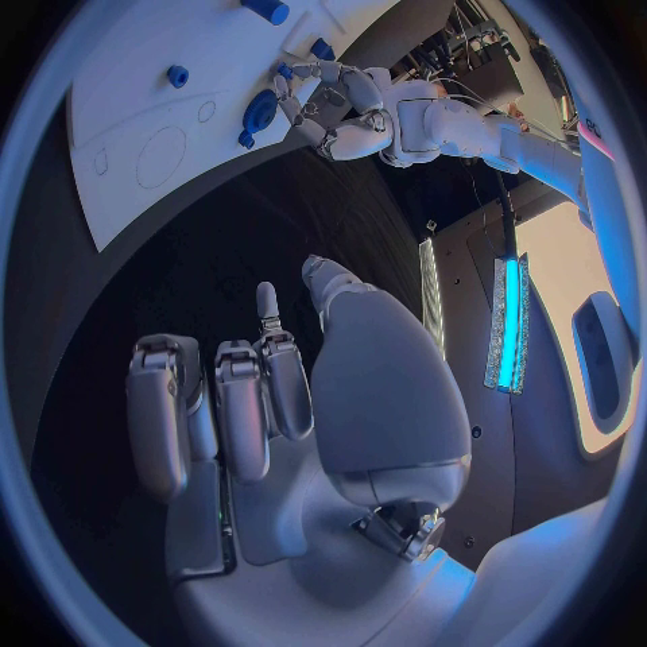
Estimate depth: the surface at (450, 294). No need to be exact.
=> Looks like 203 cm.
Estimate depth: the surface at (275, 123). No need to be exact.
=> Looks like 26 cm.
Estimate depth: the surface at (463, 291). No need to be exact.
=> Looks like 189 cm.
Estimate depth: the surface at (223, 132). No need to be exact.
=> Looks like 17 cm.
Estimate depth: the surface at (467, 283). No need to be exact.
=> Looks like 188 cm.
